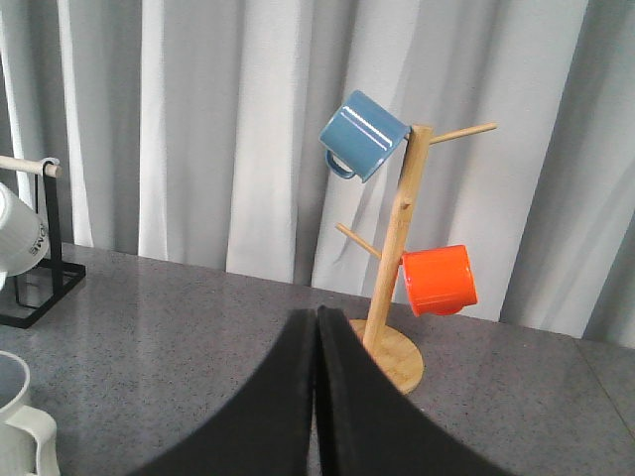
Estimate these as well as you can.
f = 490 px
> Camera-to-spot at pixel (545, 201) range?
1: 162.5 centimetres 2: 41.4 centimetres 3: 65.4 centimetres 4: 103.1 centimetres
3
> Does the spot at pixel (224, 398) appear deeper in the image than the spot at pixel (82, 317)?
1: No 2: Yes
1
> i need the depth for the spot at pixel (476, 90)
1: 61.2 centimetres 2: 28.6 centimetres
1
